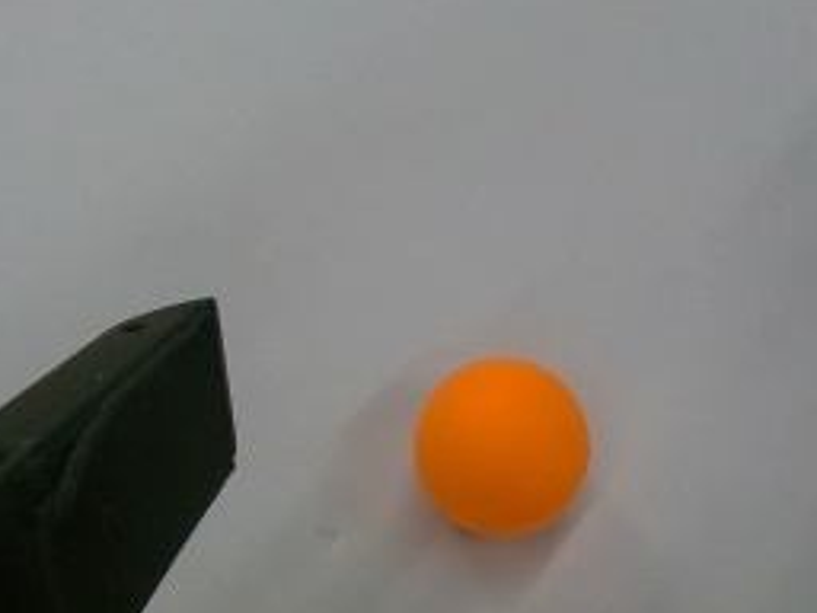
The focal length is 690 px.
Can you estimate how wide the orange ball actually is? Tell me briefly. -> Approximately 0.038 m.
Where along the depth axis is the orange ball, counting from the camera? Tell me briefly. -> I'd say 0.144 m.
